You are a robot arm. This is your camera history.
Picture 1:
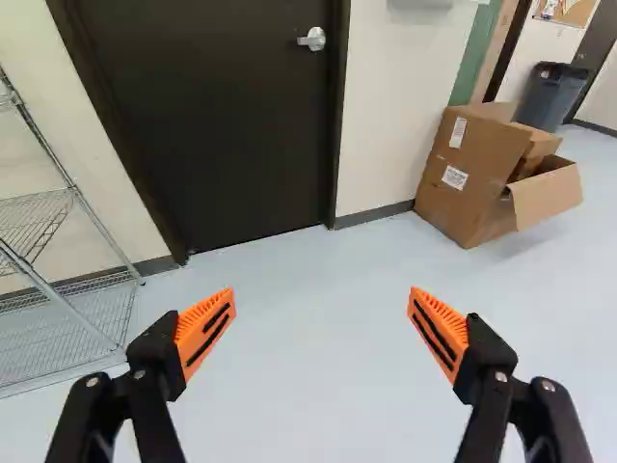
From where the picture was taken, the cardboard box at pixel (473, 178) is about 1.204 metres away.
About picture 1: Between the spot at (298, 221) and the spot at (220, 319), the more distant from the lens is the spot at (298, 221).
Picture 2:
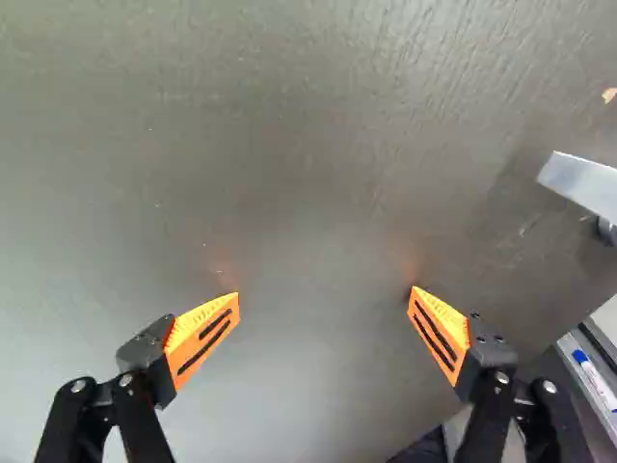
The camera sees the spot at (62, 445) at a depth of 0.074 metres.
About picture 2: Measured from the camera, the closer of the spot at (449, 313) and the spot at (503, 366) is the spot at (503, 366).
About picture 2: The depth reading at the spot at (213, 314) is 0.145 metres.
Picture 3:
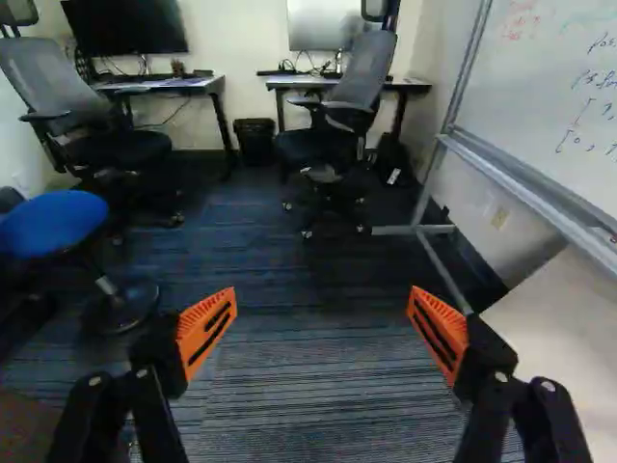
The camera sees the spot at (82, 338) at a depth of 0.985 metres.
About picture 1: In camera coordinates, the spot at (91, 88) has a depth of 0.739 metres.
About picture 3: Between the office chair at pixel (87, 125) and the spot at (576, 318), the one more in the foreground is the spot at (576, 318).
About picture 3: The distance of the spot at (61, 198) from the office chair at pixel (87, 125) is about 1.014 metres.
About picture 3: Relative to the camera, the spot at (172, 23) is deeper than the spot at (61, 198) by 0.872 metres.
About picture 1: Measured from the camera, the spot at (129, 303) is 1.107 metres away.
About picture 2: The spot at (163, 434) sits 0.079 metres from the camera.
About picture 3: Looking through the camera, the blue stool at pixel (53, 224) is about 0.722 metres away.
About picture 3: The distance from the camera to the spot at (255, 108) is 2.187 metres.
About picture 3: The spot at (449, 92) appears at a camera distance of 1.536 metres.
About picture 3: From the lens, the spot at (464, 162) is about 1.381 metres away.
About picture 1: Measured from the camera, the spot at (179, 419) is 0.775 metres away.
